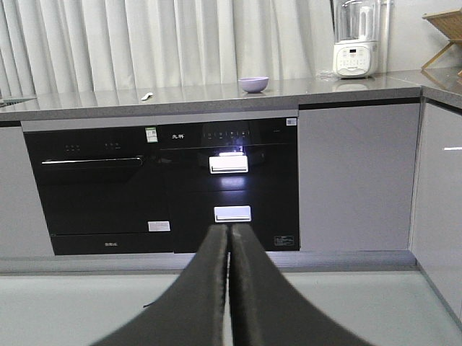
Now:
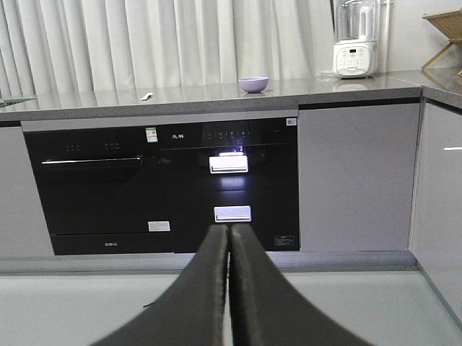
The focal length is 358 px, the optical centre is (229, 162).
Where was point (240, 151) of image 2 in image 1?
[240, 151]
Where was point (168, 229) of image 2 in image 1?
[168, 229]
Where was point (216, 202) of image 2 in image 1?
[216, 203]
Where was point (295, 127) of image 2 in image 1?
[295, 127]
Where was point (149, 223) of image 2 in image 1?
[149, 223]
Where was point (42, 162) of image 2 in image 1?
[42, 162]
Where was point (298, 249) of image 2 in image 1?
[298, 249]
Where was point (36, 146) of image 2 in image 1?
[36, 146]
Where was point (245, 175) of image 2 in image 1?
[244, 175]
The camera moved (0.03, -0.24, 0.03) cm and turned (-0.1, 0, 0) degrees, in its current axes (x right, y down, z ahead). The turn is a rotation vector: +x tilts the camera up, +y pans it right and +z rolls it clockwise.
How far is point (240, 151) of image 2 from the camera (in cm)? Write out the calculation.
In image 1: (240, 151)
Lens distortion: small
Corrected for the turn = (240, 151) rotated by (0.1, 0, 0) degrees = (240, 150)
Parallax in y = 150 - 151 = -1 px, too small to triangulate
Depth by eye ≈ 145.4 cm
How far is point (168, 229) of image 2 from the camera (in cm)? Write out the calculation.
In image 1: (168, 229)
Lens distortion: small
Corrected for the turn = (168, 229) rotated by (0.1, 0, 0) degrees = (168, 228)
Parallax in y = 228 - 229 = -1 px, too small to triangulate
Depth by eye ≈ 163.1 cm
